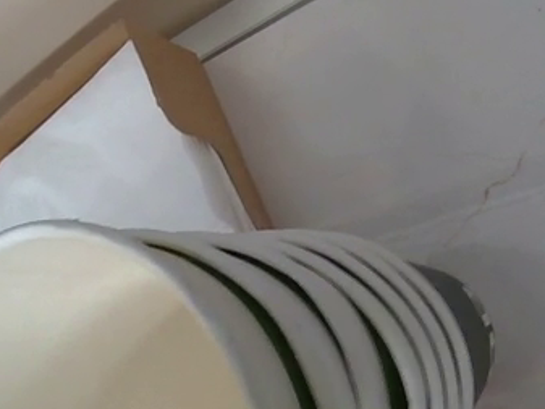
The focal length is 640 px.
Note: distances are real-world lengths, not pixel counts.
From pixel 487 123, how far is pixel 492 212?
0.125 ft

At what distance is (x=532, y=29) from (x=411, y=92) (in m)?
0.06

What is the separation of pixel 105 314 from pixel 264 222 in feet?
0.56

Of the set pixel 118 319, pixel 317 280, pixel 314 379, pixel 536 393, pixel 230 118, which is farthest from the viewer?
pixel 230 118

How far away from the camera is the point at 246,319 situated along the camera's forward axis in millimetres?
99

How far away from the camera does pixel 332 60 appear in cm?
31.2

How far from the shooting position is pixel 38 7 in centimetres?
32.1

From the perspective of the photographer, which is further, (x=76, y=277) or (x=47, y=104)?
(x=47, y=104)

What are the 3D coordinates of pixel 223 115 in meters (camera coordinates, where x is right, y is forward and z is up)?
(-0.025, 0.337, 0.046)

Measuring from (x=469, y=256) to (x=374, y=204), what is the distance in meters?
0.05

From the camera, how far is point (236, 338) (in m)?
0.09

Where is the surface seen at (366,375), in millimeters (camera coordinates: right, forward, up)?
(18, 116, -32)

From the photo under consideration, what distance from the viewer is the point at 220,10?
0.35m

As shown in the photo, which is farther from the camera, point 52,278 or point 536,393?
point 536,393

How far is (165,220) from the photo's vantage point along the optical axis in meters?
0.30

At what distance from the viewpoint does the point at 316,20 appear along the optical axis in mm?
318

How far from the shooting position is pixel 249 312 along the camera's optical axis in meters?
0.10

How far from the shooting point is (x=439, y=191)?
28.2 centimetres

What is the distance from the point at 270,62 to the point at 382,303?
208 millimetres

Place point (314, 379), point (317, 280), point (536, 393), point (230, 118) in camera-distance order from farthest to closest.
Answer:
point (230, 118)
point (536, 393)
point (317, 280)
point (314, 379)

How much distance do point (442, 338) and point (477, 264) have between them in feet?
0.37

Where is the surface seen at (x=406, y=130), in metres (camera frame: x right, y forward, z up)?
(0.061, 0.291, 0.033)

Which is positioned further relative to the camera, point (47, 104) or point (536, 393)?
point (47, 104)
